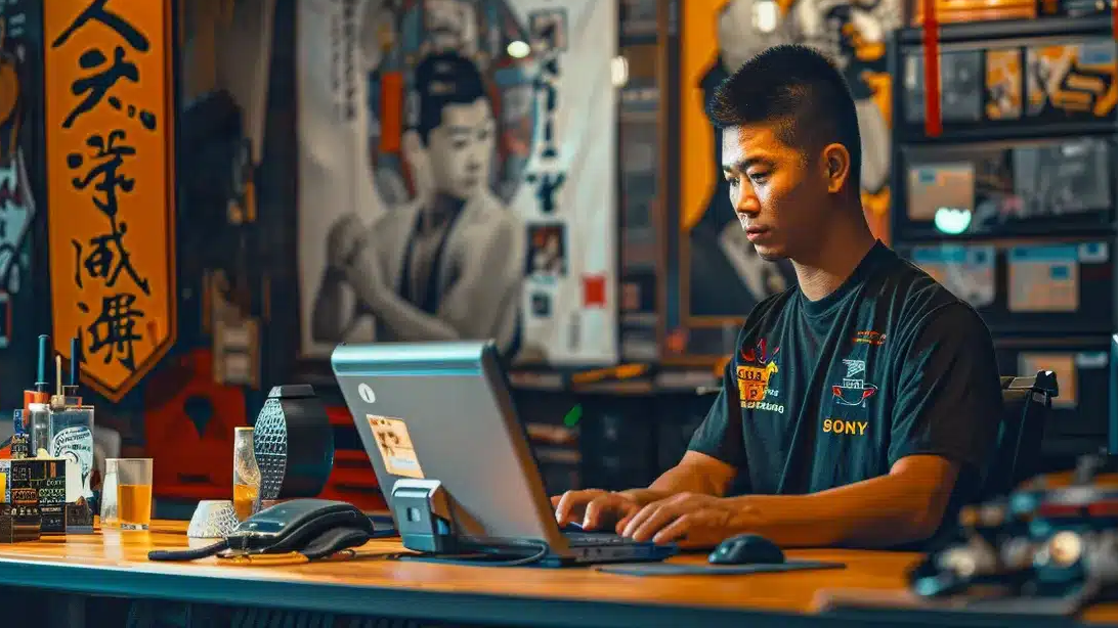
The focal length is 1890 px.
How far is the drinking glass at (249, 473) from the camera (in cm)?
283.2
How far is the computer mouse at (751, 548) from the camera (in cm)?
217.0
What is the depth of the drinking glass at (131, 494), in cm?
303.1
